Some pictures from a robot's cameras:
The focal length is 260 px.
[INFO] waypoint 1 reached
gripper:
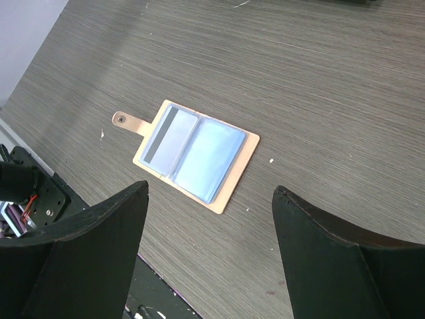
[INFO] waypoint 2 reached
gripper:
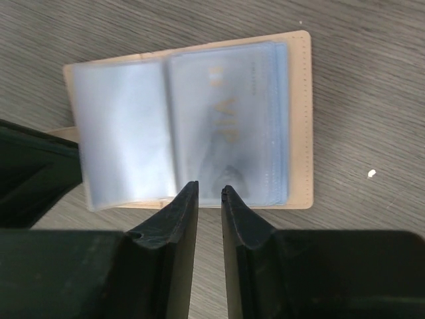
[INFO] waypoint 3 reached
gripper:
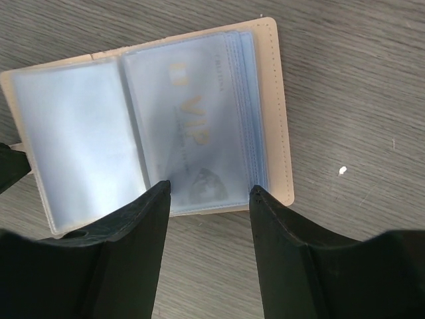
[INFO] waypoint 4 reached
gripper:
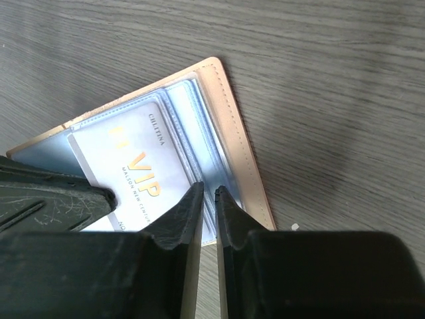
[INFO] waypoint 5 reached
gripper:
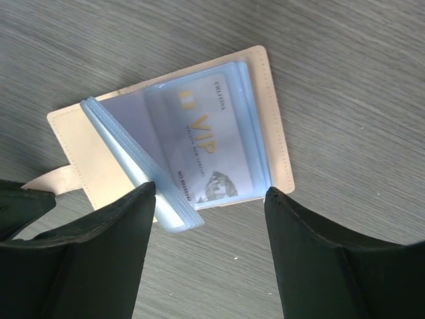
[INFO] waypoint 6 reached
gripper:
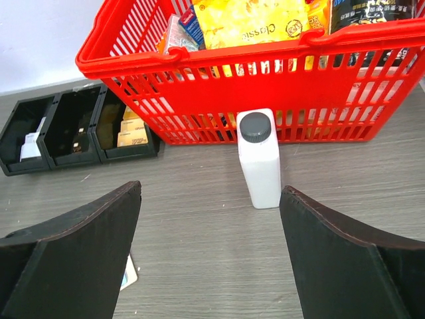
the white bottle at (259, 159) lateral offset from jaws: right by 5cm
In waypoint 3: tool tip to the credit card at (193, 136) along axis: 2cm
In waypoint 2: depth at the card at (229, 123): 15cm
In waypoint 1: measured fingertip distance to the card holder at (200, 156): 18cm
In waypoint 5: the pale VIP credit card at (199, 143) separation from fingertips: 5cm
